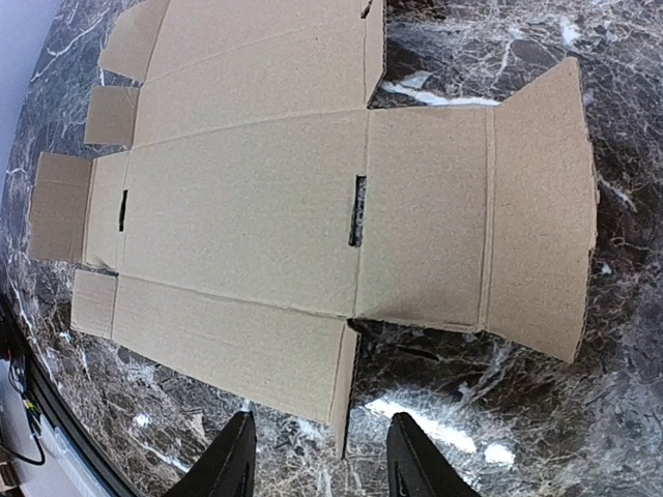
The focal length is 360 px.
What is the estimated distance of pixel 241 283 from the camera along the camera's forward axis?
174 millimetres

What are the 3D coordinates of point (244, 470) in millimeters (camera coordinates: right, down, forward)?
(-20, 59, 80)

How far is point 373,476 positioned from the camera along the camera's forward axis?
0.462 ft

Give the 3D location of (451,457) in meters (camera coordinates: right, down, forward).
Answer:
(0.055, 0.088, 0.126)

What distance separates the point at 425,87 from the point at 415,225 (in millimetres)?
60

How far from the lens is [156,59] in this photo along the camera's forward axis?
0.223 metres

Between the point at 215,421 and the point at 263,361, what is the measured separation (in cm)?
5.9

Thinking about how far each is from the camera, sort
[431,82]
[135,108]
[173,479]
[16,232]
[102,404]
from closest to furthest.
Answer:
[431,82]
[173,479]
[135,108]
[102,404]
[16,232]

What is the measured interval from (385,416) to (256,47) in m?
0.203

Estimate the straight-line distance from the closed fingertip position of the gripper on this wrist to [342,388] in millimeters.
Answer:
54

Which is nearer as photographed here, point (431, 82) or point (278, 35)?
point (431, 82)

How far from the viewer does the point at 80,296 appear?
0.216 m

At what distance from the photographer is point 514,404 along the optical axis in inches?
4.58

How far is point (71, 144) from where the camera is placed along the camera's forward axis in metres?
0.286

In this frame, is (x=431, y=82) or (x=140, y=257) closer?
(x=431, y=82)

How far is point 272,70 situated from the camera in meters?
0.172

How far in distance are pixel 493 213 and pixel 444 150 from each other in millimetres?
32

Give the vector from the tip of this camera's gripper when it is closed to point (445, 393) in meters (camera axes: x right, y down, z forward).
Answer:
(0.050, 0.006, 0.036)

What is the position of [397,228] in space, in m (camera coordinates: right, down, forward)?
(0.030, -0.009, 0.141)

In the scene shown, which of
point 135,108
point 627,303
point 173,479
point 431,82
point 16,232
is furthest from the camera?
point 16,232

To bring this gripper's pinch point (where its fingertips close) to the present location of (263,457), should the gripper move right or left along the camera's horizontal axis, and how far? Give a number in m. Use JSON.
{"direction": "left", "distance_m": 0.032}

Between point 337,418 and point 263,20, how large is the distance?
0.217 meters

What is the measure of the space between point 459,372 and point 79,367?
321 millimetres

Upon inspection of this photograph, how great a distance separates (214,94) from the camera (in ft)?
0.626

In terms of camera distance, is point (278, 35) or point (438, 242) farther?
point (278, 35)

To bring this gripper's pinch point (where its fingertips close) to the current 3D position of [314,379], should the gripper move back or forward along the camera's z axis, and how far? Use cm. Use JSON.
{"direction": "forward", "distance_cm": 6.0}

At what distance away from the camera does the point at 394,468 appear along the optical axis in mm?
85
